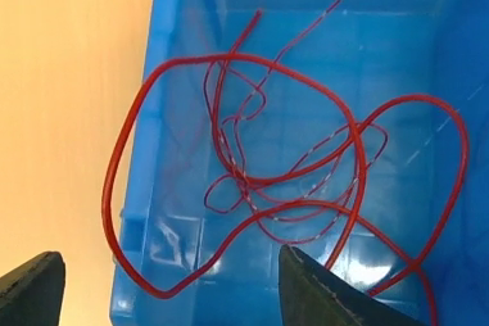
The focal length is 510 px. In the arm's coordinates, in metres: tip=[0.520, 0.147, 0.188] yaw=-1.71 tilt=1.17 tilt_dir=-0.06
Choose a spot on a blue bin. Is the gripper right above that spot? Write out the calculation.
Blue bin: at (451, 13)
Where the gripper would land: (228, 301)
Offset right in the picture ≈ 0.127 m
Offset up in the picture ≈ 0.142 m
Picture right, in the arm's axes = (cos(yaw), sin(yaw)) = (cos(-1.71), sin(-1.71)) = (-0.139, -0.990)
Picture up, in the arm's axes = (-sin(yaw), cos(yaw)) = (0.990, -0.139)
Move = offset right · picture right + offset up · picture up = 0.127 · (-0.139, -0.990) + 0.142 · (0.990, -0.139) = (0.123, -0.145) m
Target = tip + move = (0.520, 0.147) + (0.123, -0.145) = (0.643, 0.002) m
Distance to move = √(0.123² + (-0.145)²) = 0.190 m
Lined up (within 0.02 m)? 0.190 ≥ 0.02, so no
